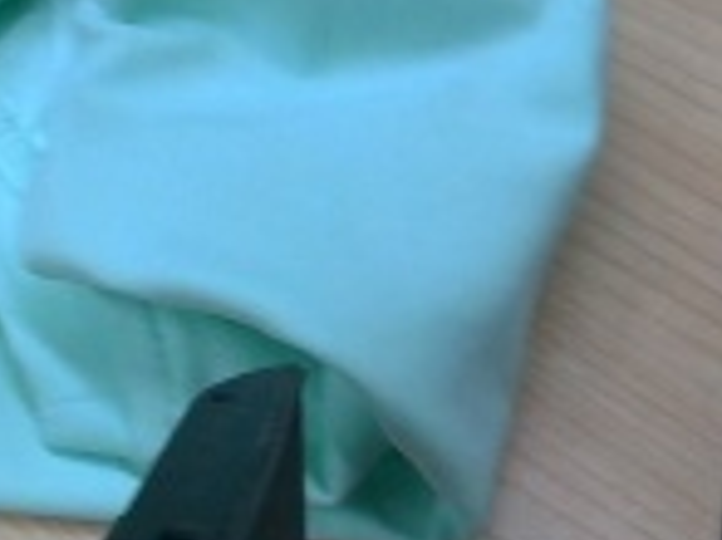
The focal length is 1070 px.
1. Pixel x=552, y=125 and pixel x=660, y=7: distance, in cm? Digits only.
6.3
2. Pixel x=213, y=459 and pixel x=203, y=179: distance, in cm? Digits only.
5.5
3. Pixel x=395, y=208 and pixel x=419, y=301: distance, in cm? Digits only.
1.3
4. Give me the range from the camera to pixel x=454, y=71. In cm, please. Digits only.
14.8
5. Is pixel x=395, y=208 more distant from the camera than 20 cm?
No
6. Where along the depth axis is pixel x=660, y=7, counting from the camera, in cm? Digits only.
19.3
